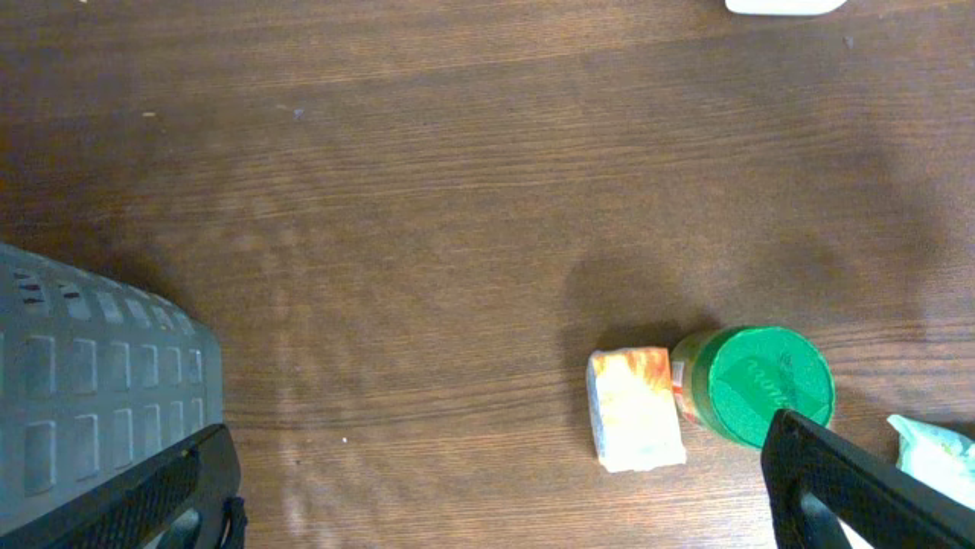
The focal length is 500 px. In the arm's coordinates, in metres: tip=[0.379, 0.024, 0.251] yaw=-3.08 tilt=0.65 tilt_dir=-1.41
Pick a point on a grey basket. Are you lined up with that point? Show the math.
Grey basket: pixel (110, 360)
Going straight down, the gripper lands at: (514, 393)
Gap right in the image: about -0.194 m
Gap up in the image: about 0.018 m
Image right, in the arm's axes = (cos(yaw), sin(yaw)) = (cos(-3.08), sin(-3.08)) = (-0.998, -0.062)
Image up, in the arm's axes = (-sin(yaw), cos(yaw)) = (0.062, -0.998)
Move = gap right * image right + gap up * image up = -0.194 * (-0.998, -0.062) + 0.018 * (0.062, -0.998) = (0.195, -0.006) m
Target = tip + move = (0.379, 0.024) + (0.195, -0.006) = (0.574, 0.018) m
Distance to move = sqrt(0.195^2 + (-0.006)^2) = 0.195 m
Lined up (within 0.02 m)? 0.195 >= 0.02, so no
